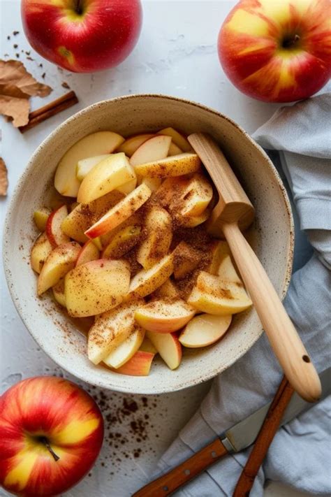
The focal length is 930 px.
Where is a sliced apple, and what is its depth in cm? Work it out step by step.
Position in the image: (82, 152)
Edges: (55, 187), (110, 131)
Span in pixels = √((110 - 55)² + (187 - 131)²) = 78 px
Real span ≈ 5.6 cm
Distance = focal length × real span / span in pixels = 930 × 5.6 / 78 = 66.8 cm
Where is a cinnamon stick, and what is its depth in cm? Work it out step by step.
Position in the image: (49, 110)
Edges: (19, 128), (76, 95)
Span in pixels = √((76 - 19)² + (128 - 95)²) = 66 px
Real span ≈ 5.0 cm
Distance = focal length × real span / span in pixels = 930 × 5.0 / 66 = 70.5 cm
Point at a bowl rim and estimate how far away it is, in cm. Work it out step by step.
Position in the image: (21, 185)
Edges: (52, 359), (226, 116)
Span in pixels = √((226 - 52)² + (359 - 116)²) = 299 px
Real span ≈ 20.6 cm
Distance = focal length × real span / span in pixels = 930 × 20.6 / 299 = 64.1 cm
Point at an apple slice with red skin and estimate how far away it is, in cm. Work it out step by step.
Position in the image: (120, 212)
Edges: (89, 237), (149, 189)
Span in pixels = √((149 - 89)² + (237 - 189)²) = 77 px
Real span ≈ 5.3 cm
Distance = focal length × real span / span in pixels = 930 × 5.3 / 77 = 64.0 cm
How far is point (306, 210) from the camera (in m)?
0.667
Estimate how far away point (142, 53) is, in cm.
70.5
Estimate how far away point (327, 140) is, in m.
0.662
